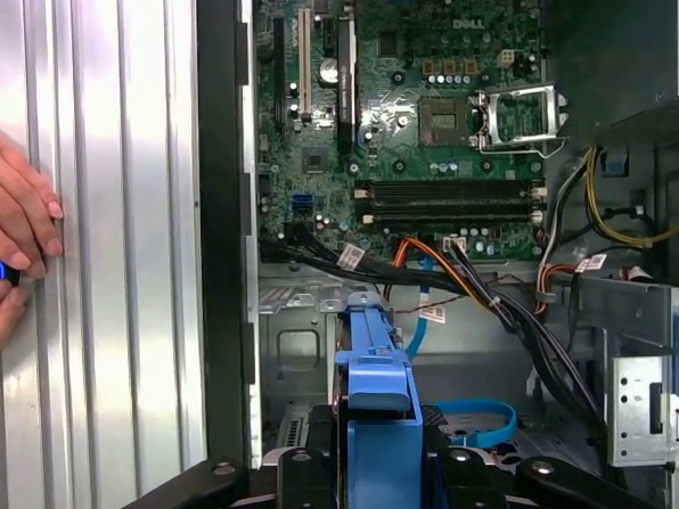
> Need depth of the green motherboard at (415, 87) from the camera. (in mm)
383 mm
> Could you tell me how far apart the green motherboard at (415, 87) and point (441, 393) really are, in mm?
271 mm
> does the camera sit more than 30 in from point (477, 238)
nope
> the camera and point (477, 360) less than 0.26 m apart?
nope
